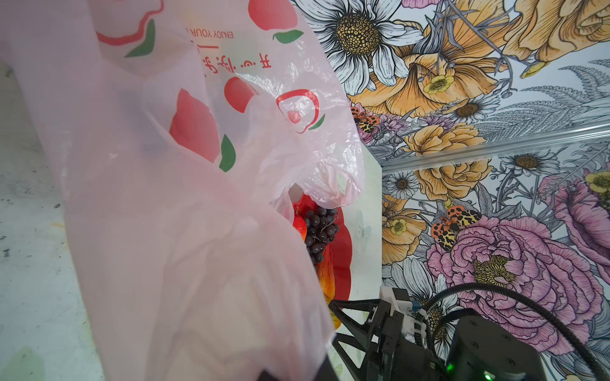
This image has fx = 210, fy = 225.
Estimate the camera's range to point (x=251, y=63). (in centimetres)
Answer: 22 centimeters
Estimate the camera's range to point (x=411, y=55). (in centimetres)
Answer: 50 centimeters
Estimate the camera's range to point (x=404, y=80). (in centimetres)
Answer: 55 centimeters
